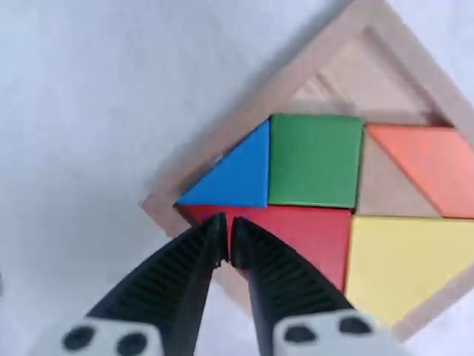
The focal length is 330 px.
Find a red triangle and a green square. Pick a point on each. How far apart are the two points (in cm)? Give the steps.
Red triangle: pixel (316, 231), depth ~ 13.2 cm
Green square: pixel (315, 150), depth ~ 12.6 cm
Offset across the image ~ 3.2 cm
Depth offset = 13.2 - 12.6 = 0.6 cm
Total distance = sqrt(offset across the image**2 + depth offset**2) = sqrt(3.2**2 + 0.6**2) = 3.3 cm
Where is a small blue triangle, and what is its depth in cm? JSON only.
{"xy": [238, 181], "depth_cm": 12.9}
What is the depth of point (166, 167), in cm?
13.8
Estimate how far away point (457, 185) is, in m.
0.13
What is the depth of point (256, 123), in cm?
12.7
